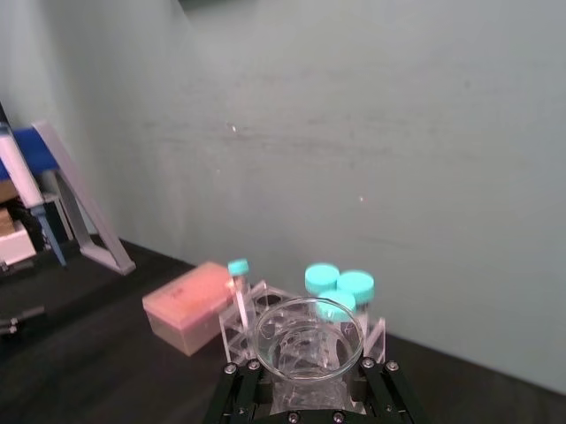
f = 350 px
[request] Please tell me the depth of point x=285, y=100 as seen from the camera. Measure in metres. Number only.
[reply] 0.723
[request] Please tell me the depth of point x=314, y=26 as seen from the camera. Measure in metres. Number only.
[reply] 0.629
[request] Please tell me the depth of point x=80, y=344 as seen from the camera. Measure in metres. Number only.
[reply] 0.463
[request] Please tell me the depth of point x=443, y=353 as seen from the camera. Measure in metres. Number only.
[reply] 0.385
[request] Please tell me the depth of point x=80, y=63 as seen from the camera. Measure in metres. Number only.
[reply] 1.141
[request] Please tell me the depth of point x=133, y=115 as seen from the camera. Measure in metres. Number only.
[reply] 1.073
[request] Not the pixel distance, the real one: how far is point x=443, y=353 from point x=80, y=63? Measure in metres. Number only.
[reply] 1.309
